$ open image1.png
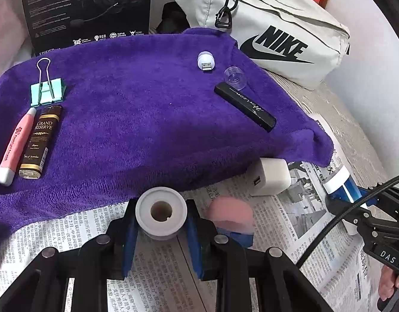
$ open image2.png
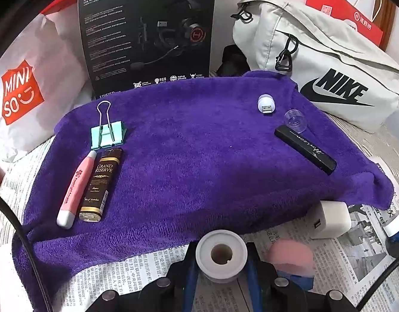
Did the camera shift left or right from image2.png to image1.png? right
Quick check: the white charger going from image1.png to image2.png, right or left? right
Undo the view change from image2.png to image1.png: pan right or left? left
